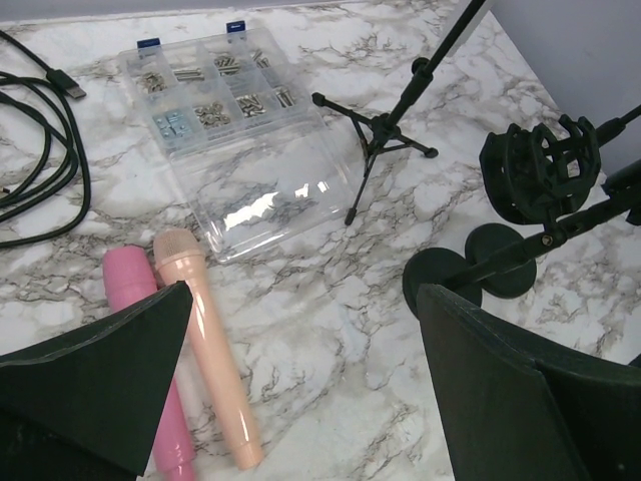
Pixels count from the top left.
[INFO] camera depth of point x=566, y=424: 6.3 cm
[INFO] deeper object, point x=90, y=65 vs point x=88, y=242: point x=90, y=65
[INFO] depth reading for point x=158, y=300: 12.1 cm
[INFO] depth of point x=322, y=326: 43.8 cm
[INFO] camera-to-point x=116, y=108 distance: 45.8 cm
